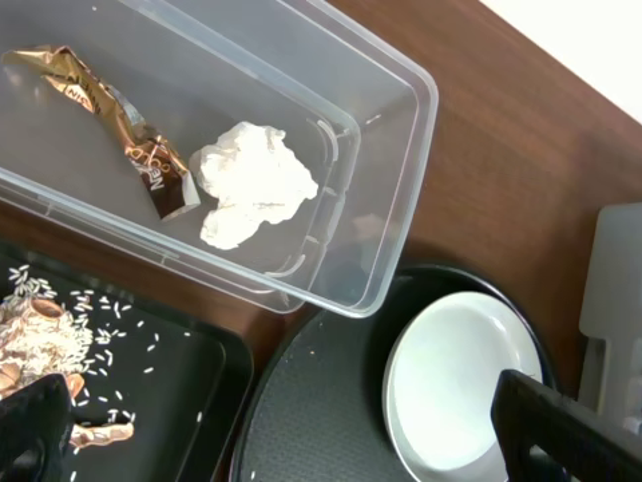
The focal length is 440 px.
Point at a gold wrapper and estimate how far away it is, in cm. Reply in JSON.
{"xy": [165, 173], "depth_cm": 30.8}
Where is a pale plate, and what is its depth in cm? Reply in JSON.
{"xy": [464, 340], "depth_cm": 42.7}
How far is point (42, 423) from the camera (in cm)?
8.4
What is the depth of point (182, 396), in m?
0.33
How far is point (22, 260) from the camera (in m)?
0.29
